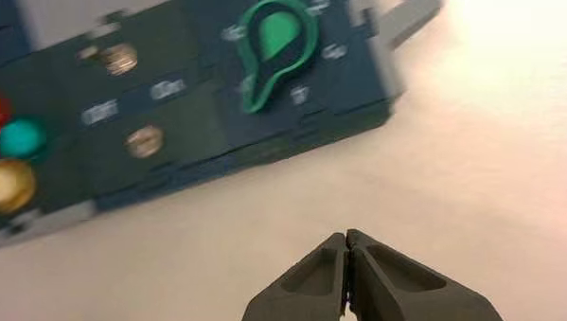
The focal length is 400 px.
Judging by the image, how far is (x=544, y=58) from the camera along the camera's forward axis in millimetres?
291

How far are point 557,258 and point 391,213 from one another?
13.4cm

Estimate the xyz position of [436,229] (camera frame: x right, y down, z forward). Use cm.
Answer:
(12.2, 5.5, 30.8)

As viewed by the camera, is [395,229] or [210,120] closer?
[210,120]

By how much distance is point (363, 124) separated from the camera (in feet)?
0.776

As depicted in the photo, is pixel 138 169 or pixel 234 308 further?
pixel 234 308

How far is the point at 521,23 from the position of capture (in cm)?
29.4

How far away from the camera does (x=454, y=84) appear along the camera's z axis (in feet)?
0.997

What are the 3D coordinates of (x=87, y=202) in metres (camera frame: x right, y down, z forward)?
(-0.122, 0.027, 0.266)

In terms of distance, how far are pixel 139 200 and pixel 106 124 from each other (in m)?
0.051

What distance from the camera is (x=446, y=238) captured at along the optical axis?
0.306m

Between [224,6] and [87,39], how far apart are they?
8.8cm

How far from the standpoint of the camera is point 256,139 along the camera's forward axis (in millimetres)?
246

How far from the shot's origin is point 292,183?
0.328 metres

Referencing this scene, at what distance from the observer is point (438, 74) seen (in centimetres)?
30.6

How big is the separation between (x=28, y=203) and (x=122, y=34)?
0.123m

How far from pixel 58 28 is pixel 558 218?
37.5 centimetres

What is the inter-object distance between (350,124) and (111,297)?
0.263 m

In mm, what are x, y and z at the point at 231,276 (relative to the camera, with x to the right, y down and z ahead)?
(-42, 96, 339)

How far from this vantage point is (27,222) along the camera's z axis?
10.74 inches
